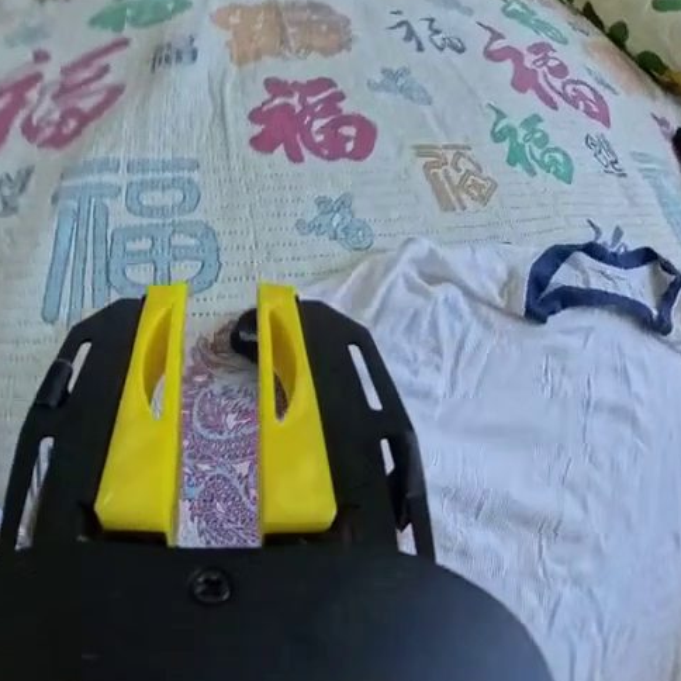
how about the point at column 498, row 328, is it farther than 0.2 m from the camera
Yes.
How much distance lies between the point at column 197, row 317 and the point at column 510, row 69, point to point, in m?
Straight line: 0.628 m.
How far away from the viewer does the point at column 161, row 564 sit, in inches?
Depth: 1.9 in.
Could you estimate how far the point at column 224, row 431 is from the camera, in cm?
Depth: 30.3 cm.
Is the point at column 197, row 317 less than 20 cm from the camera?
No.
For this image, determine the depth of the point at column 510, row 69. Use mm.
543 mm.
